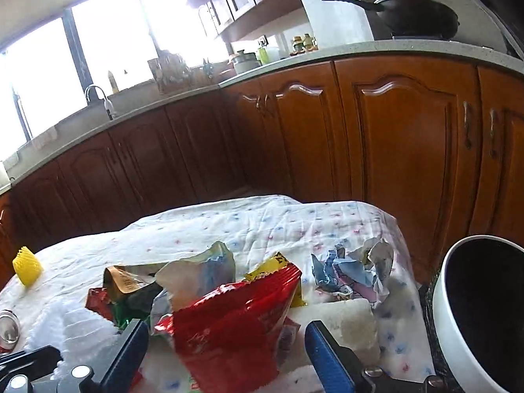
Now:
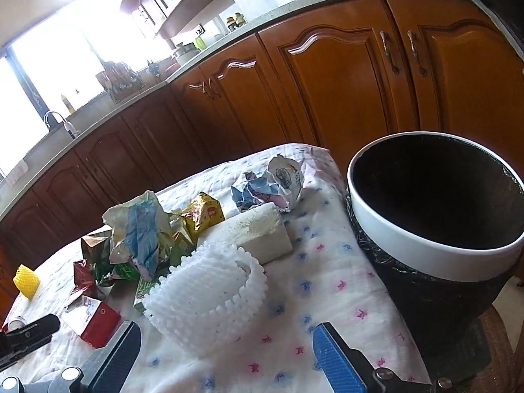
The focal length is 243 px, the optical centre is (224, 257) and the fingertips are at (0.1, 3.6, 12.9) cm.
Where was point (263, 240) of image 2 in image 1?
[358, 354]
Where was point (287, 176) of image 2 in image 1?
[385, 267]
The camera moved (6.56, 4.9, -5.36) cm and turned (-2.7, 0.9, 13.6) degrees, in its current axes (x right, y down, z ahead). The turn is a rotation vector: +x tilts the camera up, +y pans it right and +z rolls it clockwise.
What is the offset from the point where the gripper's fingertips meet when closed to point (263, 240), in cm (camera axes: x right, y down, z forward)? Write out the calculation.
Match in image 1: (358, 354)
Lens distortion: too large to triangulate
Depth ≈ 19.0 cm
Right of the camera = (x - centre x) × depth / focal length = (263 - 224) × 19.0 / 243 = 3.0 cm
Down from the camera = (y - centre y) × depth / focal length = (240 - 257) × 19.0 / 243 = -1.3 cm
From the fingertips = (right, down, depth) - fingertips = (3.0, -1.3, 19.0) - (0.1, 3.6, 12.9) = (2.9, -4.9, 6.1) cm
If I closed now, would that point be between the fingertips? no
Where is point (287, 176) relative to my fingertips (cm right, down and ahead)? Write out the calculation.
Match in image 1: (385, 267)
Lens distortion: too large to triangulate
Depth ≈ 22.2 cm
Right of the camera ≈ 6.1 cm
Down from the camera ≈ -7.9 cm
From the fingertips = (right, down, depth) - fingertips = (6.1, -7.9, 22.2) - (0.1, 3.6, 12.9) = (6.0, -11.5, 9.3) cm
If I closed now, would that point be between the fingertips? no
